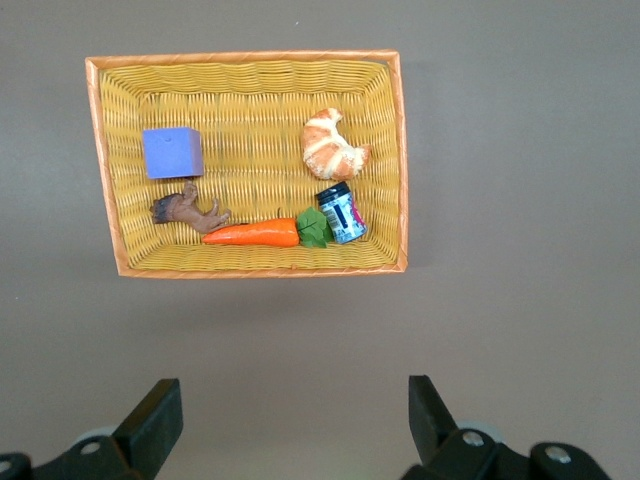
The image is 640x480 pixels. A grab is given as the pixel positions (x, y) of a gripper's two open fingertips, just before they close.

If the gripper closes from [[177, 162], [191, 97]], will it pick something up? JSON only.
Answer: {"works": false, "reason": "finger_hits_object"}

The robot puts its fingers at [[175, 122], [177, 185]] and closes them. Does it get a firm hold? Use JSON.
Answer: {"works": true}

